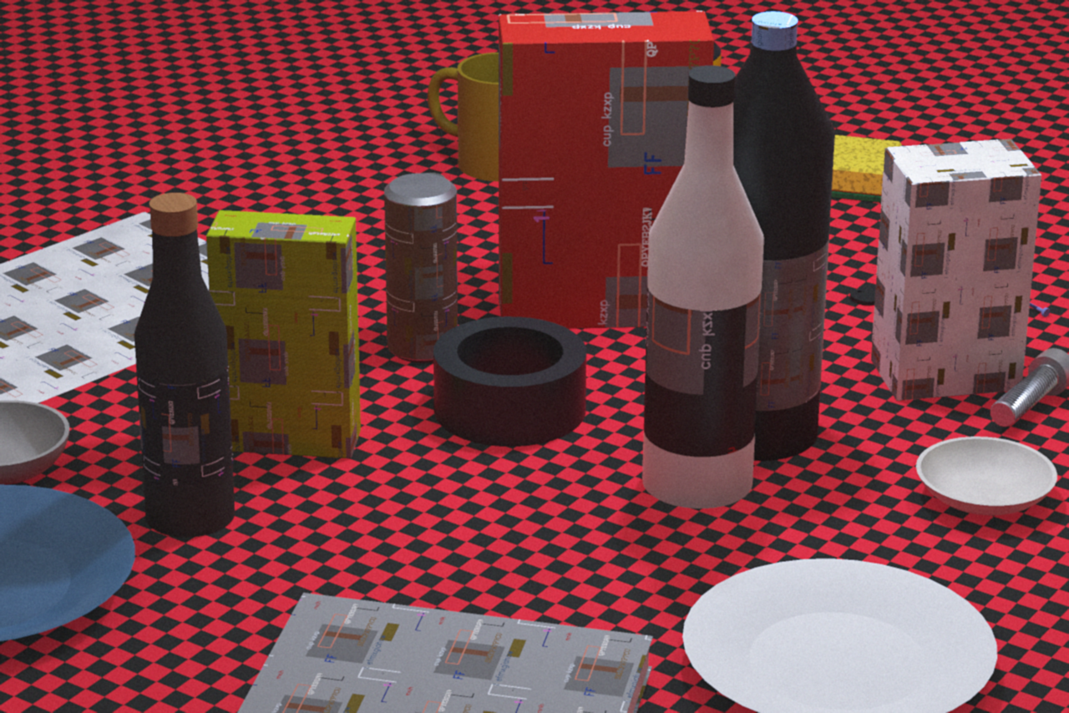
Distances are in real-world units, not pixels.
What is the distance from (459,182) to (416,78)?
0.777 ft

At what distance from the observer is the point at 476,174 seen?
2.48 metres

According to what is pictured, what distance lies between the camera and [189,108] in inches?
102.84

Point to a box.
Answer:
(289, 330)

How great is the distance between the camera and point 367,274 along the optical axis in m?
2.31

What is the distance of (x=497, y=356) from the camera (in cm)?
213.3

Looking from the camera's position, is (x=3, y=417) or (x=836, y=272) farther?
(x=836, y=272)

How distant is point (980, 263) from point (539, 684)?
528mm

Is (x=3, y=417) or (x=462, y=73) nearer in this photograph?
(x=3, y=417)

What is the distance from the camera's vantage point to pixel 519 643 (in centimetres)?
179.6

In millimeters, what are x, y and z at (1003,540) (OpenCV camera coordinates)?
(313, 123, 1953)

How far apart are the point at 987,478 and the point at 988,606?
0.16 m

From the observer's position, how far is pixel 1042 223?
2404mm

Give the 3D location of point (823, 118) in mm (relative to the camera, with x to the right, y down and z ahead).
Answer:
(194, -160, 1963)

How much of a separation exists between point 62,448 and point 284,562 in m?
0.19

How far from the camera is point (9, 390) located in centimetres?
213.4

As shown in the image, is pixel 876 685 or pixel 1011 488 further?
pixel 1011 488

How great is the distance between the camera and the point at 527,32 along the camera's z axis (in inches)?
84.10
